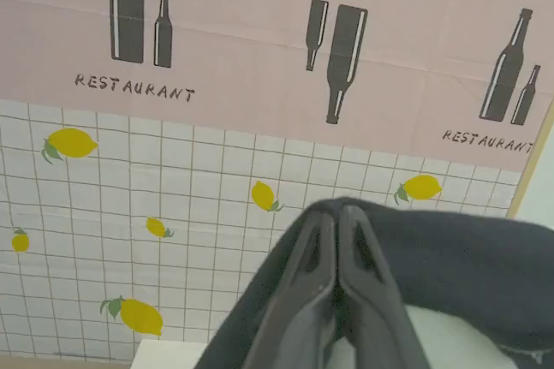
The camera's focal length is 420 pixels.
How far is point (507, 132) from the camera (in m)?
0.738
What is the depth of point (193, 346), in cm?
86.6
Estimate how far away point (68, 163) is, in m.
0.678
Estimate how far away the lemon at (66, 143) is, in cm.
69.4
